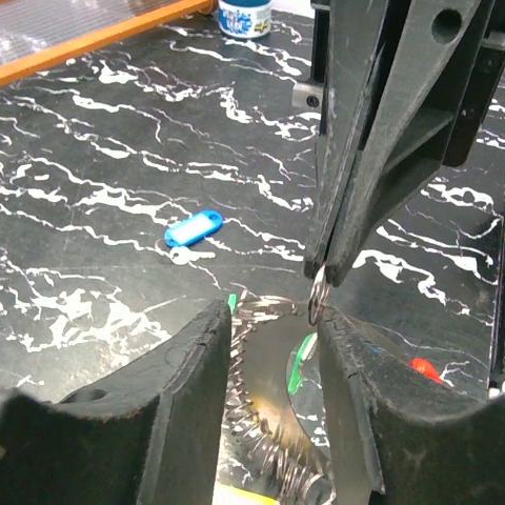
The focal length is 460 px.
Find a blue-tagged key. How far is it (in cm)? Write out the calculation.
Position in the image: (194, 228)
Edge pixels: (166, 242), (220, 216)
Size in the image = sqrt((220 - 166)**2 + (242 - 216)**2) = 60 px
Real size ~ 4.8 cm
Depth = focal length * real size / size in the image = 460 * 4.8 / 60 = 36.8 cm
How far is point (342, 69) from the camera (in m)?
0.135
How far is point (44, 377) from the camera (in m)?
0.275
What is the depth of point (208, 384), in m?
0.100
